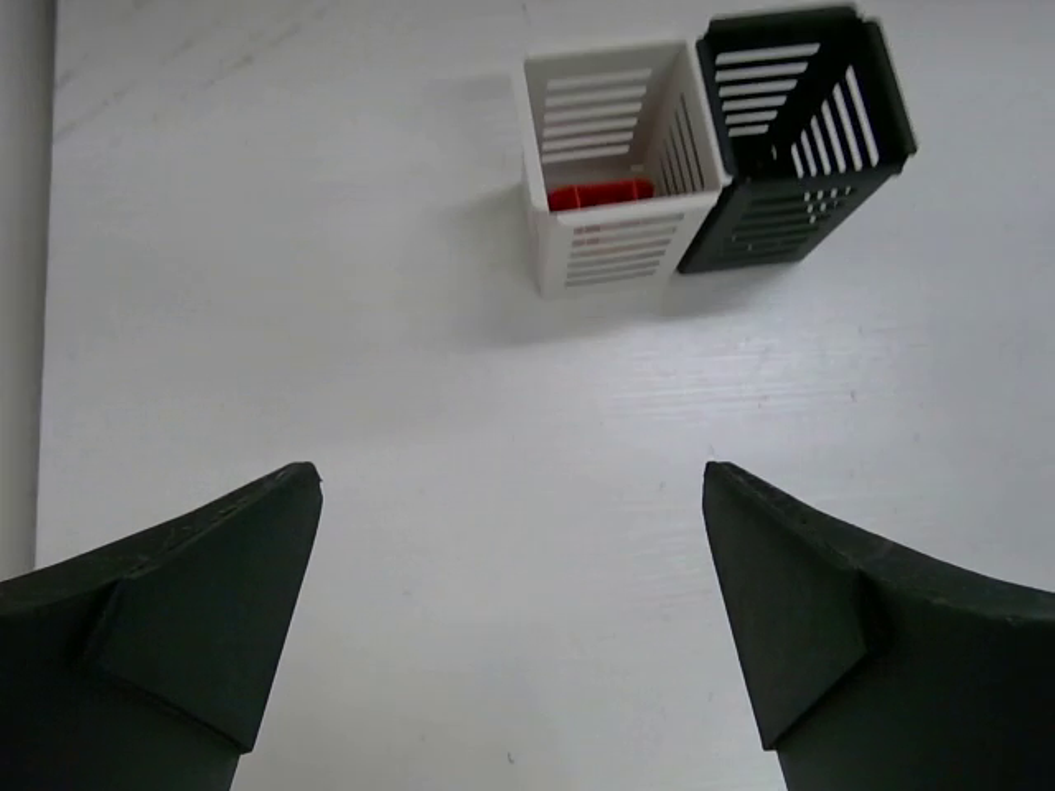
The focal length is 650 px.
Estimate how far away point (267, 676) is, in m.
0.12
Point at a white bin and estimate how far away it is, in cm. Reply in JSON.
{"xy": [610, 114], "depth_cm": 33.0}
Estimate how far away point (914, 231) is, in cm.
38.4
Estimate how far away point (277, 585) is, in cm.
12.6
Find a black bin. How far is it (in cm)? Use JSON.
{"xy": [808, 107], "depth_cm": 33.9}
